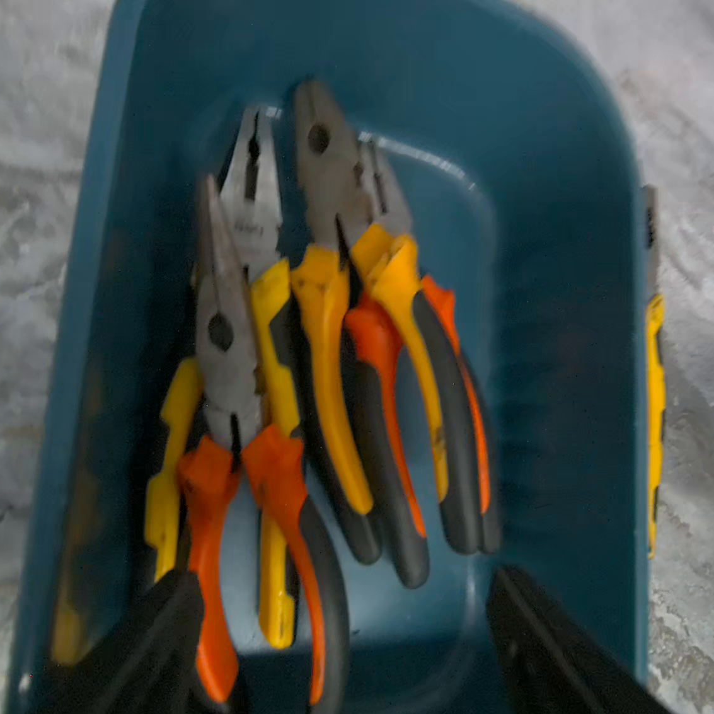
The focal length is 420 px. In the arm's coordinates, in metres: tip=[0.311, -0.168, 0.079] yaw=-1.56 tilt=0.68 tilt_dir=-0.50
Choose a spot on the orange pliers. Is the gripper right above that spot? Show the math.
Orange pliers: at (357, 211)
Going straight down, the gripper lands at: (309, 553)
Error right in the picture ≈ 0.020 m
Error up in the picture ≈ 0.105 m
Picture right, in the arm's axes = (cos(yaw), sin(yaw)) = (cos(-1.56), sin(-1.56)) = (0.011, -1.000)
Picture up, in the arm's axes = (-sin(yaw), cos(yaw)) = (1.000, 0.011)
Move = error right · picture right + error up · picture up = 0.020 · (0.011, -1.000) + 0.105 · (1.000, 0.011) = (0.105, -0.019) m
New position = tip + move = (0.311, -0.168) + (0.105, -0.019) = (0.416, -0.187) m
Length of the move = √(0.105² + (-0.019)²) = 0.107 m
Lined up (within 0.02 m)? 0.107 ≥ 0.02, so no
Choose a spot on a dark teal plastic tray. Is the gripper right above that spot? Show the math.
Dark teal plastic tray: at (454, 77)
Going straight down, the gripper lands at: (309, 553)
Error right in the picture ≈ 0.053 m
Error up in the picture ≈ 0.152 m
Picture right, in the arm's axes = (cos(yaw), sin(yaw)) = (cos(-1.56), sin(-1.56)) = (0.011, -1.000)
Picture up, in the arm's axes = (-sin(yaw), cos(yaw)) = (1.000, 0.011)
Move = error right · picture right + error up · picture up = 0.053 · (0.011, -1.000) + 0.152 · (1.000, 0.011) = (0.153, -0.051) m
New position = tip + move = (0.311, -0.168) + (0.153, -0.051) = (0.464, -0.219) m
Length of the move = √(0.153² + (-0.051)²) = 0.161 m
Lined up (within 0.02 m)? 0.161 ≥ 0.02, so no
